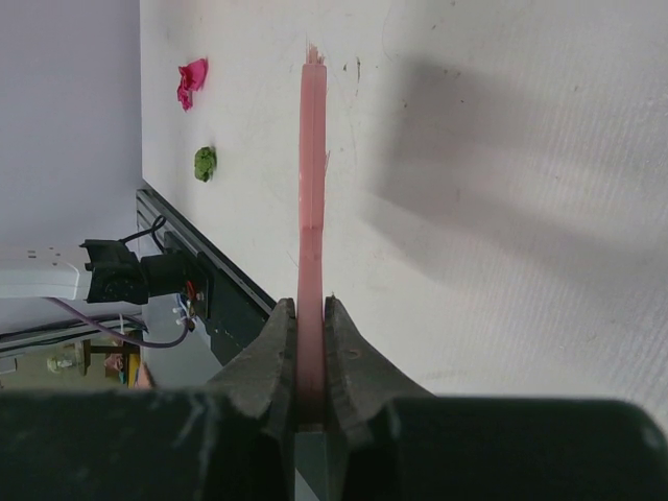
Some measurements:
- the spot at (210, 139) distance to camera (centimetres): 55.6
- est. distance the spot at (210, 139) to the spot at (213, 128) (centimetres): 1.6
- the spot at (151, 30) vs the spot at (352, 181) nearer: spot at (352, 181)
- range the spot at (151, 30) to the spot at (340, 33) (centimetres): 50.2
- distance from the spot at (344, 63) to the spot at (448, 370) (centimetres): 23.2
- depth of the spot at (340, 33) (centimetres): 33.7
- the spot at (213, 128) distance to camera (centimetres): 54.5
- deeper object, the spot at (448, 370) vs the spot at (344, 63): spot at (344, 63)
